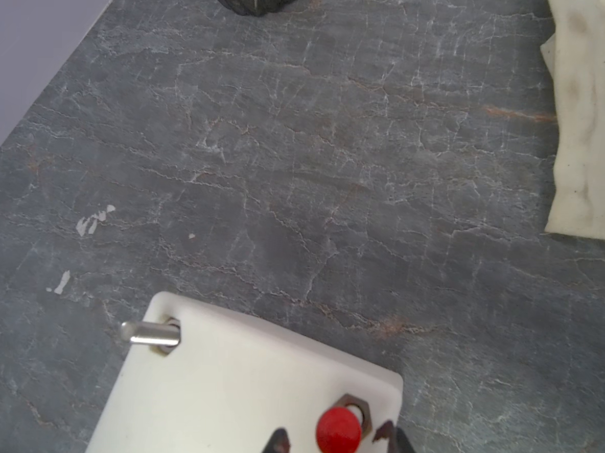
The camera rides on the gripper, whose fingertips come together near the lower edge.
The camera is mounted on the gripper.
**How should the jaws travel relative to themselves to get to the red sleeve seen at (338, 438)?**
0.1cm to the right, then 0.1cm up, then 0.3cm forward.

